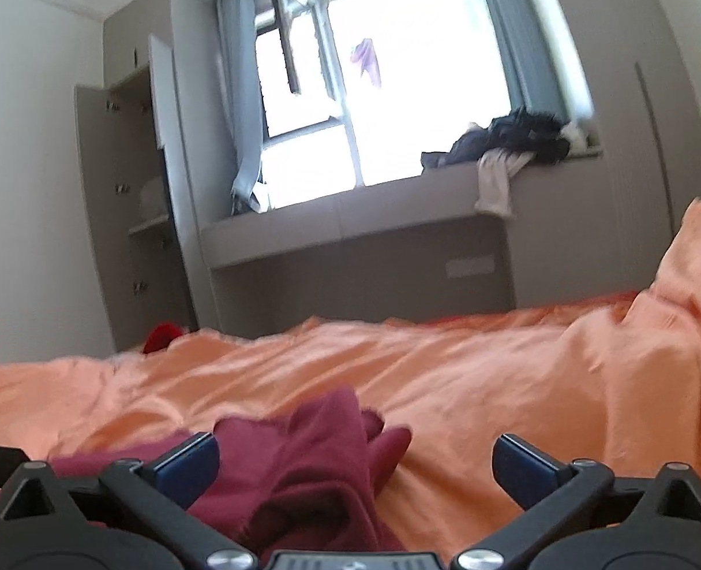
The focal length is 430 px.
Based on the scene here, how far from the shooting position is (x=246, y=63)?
2237 mm

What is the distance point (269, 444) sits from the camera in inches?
10.78

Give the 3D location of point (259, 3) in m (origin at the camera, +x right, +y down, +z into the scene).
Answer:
(-0.585, -1.829, 2.275)

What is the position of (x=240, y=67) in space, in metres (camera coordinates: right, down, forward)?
(-0.646, -1.295, 2.234)

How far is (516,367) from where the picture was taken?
357 millimetres

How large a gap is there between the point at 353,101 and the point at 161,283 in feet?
5.167

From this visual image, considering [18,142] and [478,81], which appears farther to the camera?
[478,81]

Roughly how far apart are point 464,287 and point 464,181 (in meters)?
0.708

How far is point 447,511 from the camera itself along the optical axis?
218 millimetres

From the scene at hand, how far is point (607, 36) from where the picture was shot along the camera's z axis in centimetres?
134.8

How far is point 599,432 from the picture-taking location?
229 millimetres

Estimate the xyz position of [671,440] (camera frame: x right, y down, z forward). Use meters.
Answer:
(0.201, 0.091, 0.197)

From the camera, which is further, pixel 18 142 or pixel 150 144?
pixel 150 144

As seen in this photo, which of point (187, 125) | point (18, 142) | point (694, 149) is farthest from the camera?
point (187, 125)

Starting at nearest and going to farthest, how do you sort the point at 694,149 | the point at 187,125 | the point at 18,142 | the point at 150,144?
the point at 694,149 → the point at 18,142 → the point at 187,125 → the point at 150,144

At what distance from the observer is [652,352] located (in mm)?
269

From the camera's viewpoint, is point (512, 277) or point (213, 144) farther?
point (213, 144)

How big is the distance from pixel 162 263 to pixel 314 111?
1.280 meters

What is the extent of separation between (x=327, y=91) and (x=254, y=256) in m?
1.104

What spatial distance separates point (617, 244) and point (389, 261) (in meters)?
1.172

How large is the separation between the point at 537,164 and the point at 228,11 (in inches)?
82.00

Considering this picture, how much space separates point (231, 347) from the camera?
76.9 cm

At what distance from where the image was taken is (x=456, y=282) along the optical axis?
218.7 cm
